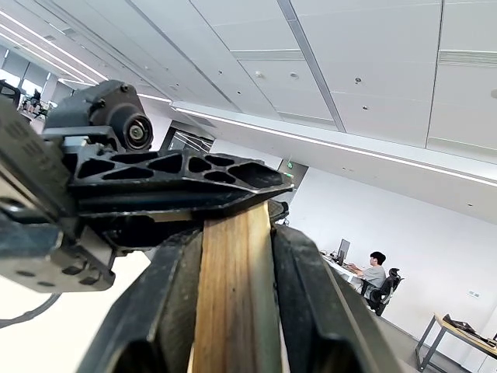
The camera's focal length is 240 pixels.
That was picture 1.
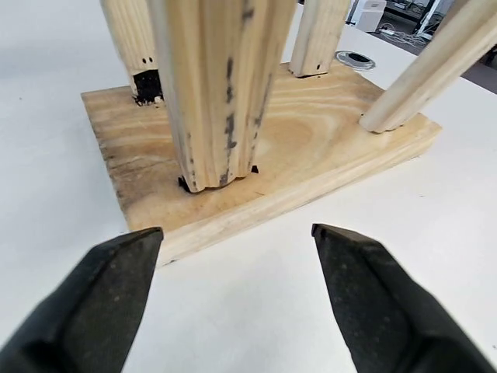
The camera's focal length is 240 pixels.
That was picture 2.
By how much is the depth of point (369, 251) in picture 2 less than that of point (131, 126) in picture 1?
9.7 centimeters
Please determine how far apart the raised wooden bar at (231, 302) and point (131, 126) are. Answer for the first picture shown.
14.4 centimeters
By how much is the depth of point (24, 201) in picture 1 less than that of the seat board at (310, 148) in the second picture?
9.6 centimeters
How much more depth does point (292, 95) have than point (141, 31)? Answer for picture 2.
6.8 centimeters
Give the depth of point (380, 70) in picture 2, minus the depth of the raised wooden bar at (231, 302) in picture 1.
26.2 centimeters
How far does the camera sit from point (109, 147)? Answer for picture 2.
15.5 centimeters
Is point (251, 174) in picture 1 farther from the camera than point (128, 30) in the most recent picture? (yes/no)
No
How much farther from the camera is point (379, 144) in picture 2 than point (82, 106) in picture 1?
4.5 centimeters
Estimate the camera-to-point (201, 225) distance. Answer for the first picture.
9.5 centimeters
